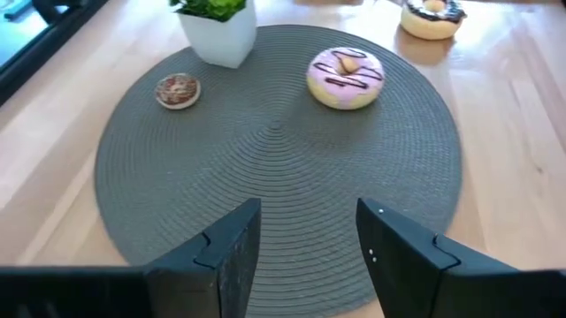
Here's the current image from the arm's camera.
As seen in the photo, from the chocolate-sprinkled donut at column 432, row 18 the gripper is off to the left.
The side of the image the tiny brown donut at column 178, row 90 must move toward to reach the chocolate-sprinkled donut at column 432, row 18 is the right.
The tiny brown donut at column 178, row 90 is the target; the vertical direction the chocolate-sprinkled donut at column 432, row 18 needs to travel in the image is down.
